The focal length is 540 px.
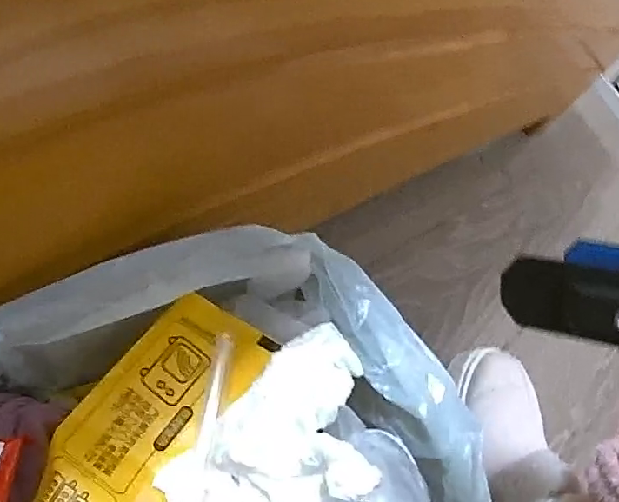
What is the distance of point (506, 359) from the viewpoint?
19.02 inches

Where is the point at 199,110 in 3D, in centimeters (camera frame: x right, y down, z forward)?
(-3.3, -4.6, 16.8)

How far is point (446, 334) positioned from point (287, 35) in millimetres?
390

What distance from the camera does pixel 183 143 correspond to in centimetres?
17.8

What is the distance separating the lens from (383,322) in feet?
0.761

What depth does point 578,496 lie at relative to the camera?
316 mm

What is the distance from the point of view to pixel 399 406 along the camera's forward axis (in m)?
0.221

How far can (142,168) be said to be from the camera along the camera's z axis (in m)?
0.174

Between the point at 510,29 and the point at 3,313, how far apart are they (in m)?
0.303

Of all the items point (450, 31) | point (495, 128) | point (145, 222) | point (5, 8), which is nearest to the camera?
point (5, 8)

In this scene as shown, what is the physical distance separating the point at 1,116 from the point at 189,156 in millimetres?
85

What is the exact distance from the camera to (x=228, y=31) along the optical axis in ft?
0.461

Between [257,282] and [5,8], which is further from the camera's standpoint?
[257,282]

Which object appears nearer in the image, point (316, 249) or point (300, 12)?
point (300, 12)

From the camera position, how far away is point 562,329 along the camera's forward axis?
0.132m

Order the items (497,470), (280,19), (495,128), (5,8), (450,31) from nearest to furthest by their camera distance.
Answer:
1. (5,8)
2. (280,19)
3. (450,31)
4. (497,470)
5. (495,128)

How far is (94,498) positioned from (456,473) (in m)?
0.151

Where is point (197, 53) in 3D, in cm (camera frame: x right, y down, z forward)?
(-2.7, -5.6, 14.1)

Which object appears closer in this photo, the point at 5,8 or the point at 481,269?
the point at 5,8

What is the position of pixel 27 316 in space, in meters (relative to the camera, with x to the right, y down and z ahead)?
(-0.102, 0.022, 0.175)

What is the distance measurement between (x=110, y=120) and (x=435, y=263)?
438 millimetres

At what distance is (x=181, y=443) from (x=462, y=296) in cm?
39.9

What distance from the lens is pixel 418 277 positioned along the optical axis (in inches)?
20.27
